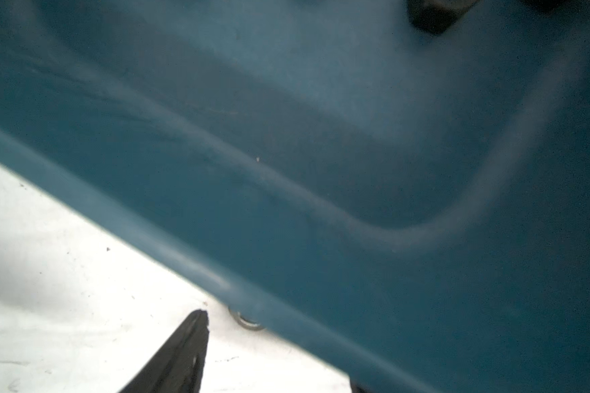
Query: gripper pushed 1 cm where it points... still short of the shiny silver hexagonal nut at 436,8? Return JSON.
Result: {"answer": true}
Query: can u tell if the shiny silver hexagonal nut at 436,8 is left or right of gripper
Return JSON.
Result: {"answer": "right"}
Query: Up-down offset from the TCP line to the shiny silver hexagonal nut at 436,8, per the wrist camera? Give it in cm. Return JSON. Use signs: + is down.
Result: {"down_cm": -10.7}
